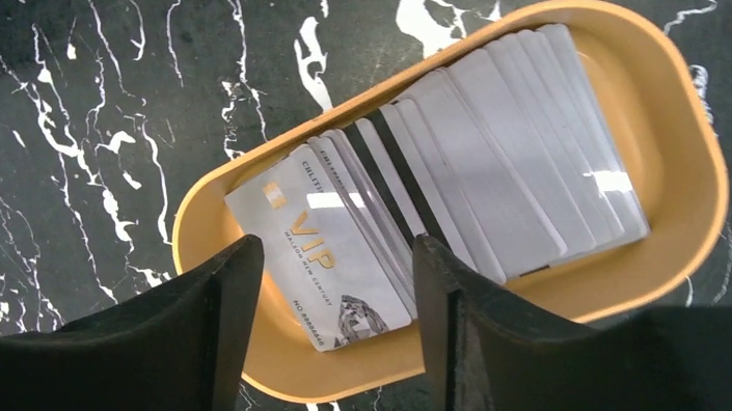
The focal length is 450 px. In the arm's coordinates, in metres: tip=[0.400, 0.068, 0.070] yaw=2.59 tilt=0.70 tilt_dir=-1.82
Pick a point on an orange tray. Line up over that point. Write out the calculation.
Orange tray: at (615, 280)
Spot straight below the gripper: (359, 216)
Error right in the picture: about 0.094 m
Error up in the picture: about -0.015 m
Picture right, in the arm's axes = (cos(yaw), sin(yaw)) = (cos(2.59), sin(2.59)) = (-0.852, 0.524)
Picture up, in the arm's axes = (-sin(yaw), cos(yaw)) = (-0.524, -0.852)
Move = error right * picture right + error up * picture up = 0.094 * (-0.852, 0.524) + (-0.015) * (-0.524, -0.852) = (-0.072, 0.062) m
Goal = tip + move = (0.400, 0.068) + (-0.072, 0.062) = (0.328, 0.130) m
Distance to move = sqrt((-0.072)^2 + 0.062^2) = 0.095 m
Lined up before the move (within 0.02 m)? 0.095 >= 0.02, so no
